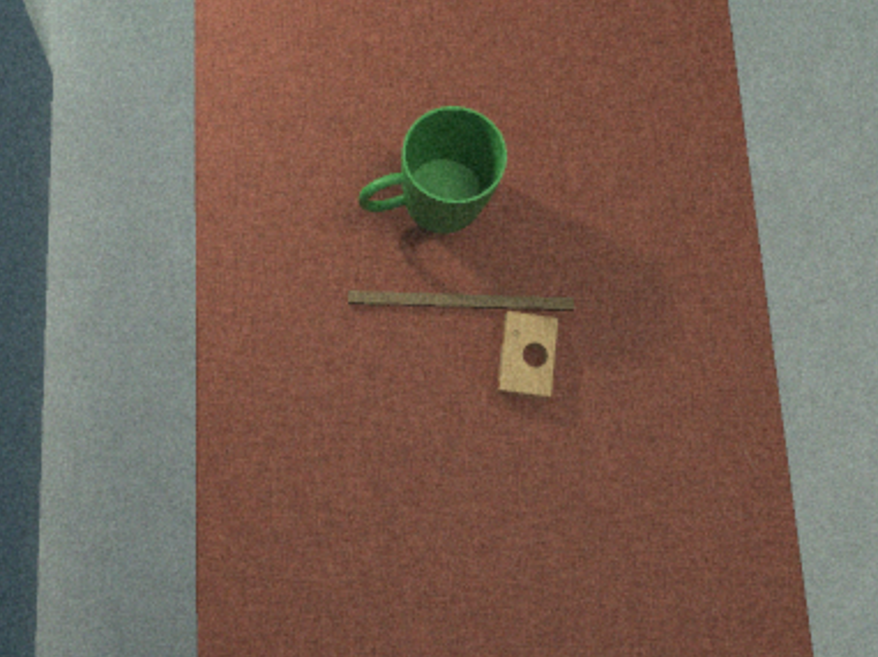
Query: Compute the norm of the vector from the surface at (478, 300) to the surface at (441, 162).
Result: 13.7 centimetres
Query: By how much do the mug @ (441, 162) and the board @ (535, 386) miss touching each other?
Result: 8.7 centimetres
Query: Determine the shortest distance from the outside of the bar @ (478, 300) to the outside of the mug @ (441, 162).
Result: 5.8 centimetres
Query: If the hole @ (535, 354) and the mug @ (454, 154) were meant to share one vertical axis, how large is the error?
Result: 17.2 centimetres
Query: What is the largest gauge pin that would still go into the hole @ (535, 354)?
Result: 2.3 centimetres
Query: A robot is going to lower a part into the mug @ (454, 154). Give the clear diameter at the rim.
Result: 8.4 centimetres
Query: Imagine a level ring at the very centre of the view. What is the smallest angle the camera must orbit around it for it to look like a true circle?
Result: 17 degrees
